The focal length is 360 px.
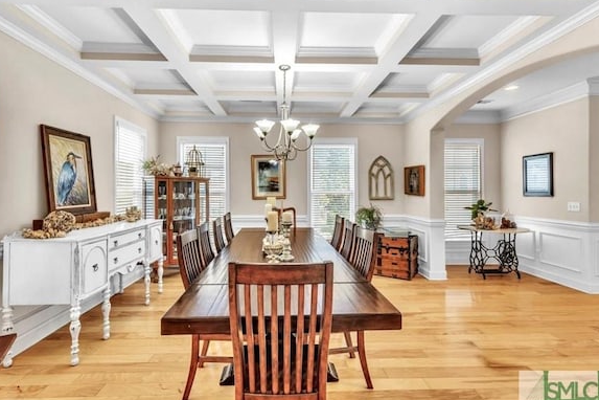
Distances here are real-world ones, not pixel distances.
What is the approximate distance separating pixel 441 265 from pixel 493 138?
102 inches

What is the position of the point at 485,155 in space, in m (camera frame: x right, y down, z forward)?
(3.23, -0.78, 6.38)

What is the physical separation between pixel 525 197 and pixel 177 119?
582 centimetres

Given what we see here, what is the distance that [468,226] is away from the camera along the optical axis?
19.2 feet

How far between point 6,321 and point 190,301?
1.80m

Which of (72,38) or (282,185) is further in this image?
(282,185)

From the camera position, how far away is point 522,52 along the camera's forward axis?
10.9 ft

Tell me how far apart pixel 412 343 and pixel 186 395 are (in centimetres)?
187

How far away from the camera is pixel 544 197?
5.39m

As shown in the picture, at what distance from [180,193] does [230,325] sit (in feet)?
13.5

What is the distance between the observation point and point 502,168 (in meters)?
6.35

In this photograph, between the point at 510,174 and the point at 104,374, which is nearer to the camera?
the point at 104,374

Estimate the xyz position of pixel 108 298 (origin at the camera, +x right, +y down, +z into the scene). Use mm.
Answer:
(-1673, 861, 3161)

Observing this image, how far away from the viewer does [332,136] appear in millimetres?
6390

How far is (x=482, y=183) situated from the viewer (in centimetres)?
640

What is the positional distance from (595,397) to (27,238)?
4045 millimetres

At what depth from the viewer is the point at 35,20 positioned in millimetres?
2789

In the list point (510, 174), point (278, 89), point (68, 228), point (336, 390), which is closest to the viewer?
point (336, 390)

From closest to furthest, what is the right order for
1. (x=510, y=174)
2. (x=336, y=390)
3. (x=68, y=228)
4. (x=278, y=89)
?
(x=336, y=390), (x=68, y=228), (x=278, y=89), (x=510, y=174)

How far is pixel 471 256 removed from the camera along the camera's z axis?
615 centimetres

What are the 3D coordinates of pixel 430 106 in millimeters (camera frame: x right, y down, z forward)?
(1905, -1369, 5327)

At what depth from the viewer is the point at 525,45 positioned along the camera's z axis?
126 inches
